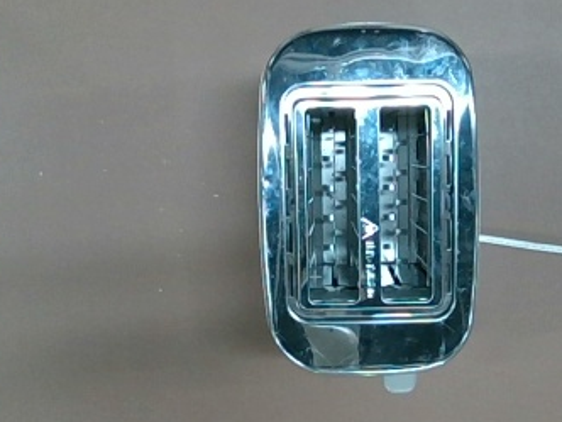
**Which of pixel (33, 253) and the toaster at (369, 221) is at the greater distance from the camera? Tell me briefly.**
Pixel (33, 253) lies farther out.

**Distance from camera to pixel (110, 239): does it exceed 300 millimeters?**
Yes.

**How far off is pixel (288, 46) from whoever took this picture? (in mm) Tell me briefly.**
Its depth is about 453 millimeters.

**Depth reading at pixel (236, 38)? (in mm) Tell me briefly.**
Close to 634 millimeters.

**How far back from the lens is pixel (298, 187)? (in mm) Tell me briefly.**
Maybe 461 millimeters.

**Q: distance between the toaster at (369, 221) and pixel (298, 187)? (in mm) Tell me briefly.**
Roughly 57 millimeters in a straight line.

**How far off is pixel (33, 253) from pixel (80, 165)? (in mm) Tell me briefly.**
I get 101 millimeters.

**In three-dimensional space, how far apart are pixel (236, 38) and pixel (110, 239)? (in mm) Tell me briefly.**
Around 232 millimeters.

